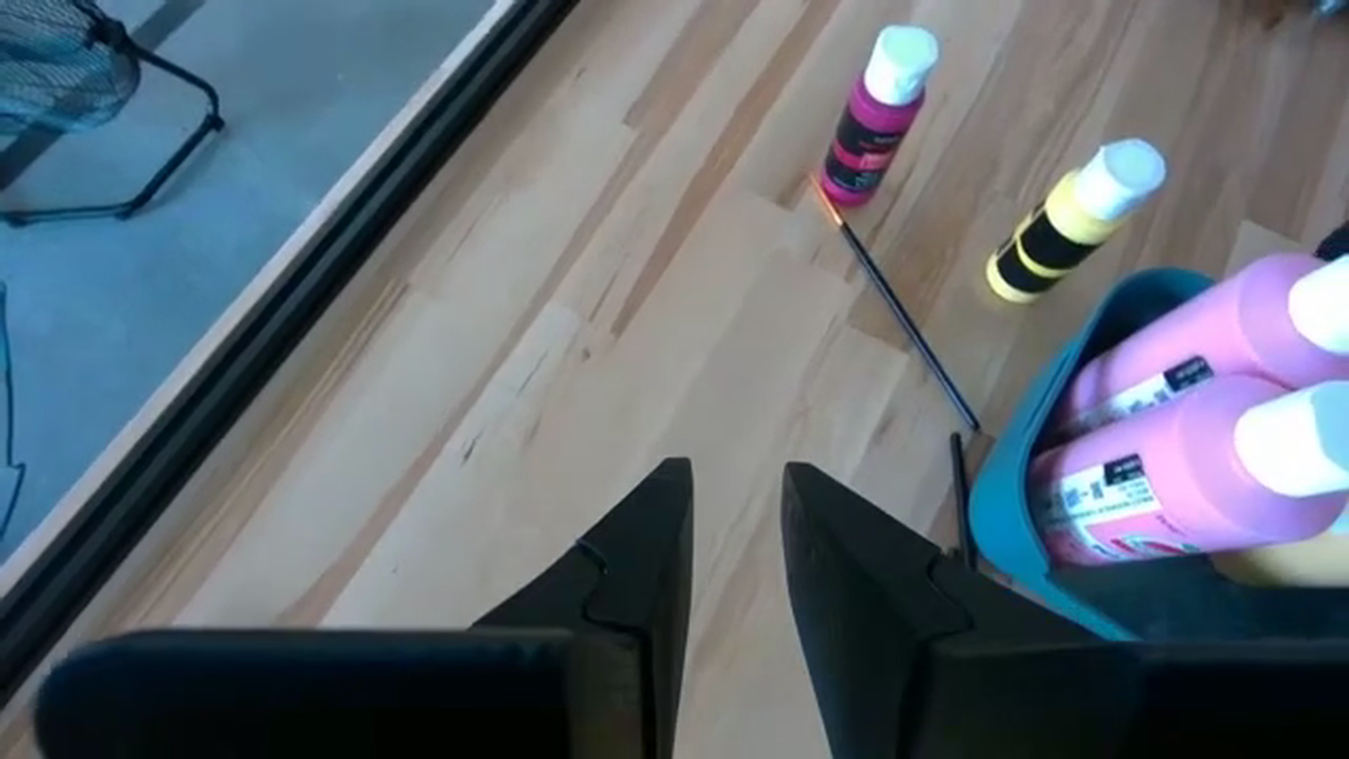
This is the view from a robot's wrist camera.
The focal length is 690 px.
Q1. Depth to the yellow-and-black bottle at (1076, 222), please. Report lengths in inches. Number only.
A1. 11.6

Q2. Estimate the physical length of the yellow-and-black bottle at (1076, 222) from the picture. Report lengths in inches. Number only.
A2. 3.9

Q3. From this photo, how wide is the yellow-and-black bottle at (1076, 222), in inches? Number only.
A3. 1.3

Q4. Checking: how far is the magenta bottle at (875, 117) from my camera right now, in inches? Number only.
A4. 12.4

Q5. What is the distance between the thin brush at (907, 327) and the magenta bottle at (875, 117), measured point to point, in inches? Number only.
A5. 4.2

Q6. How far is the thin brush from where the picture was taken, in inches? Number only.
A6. 14.0

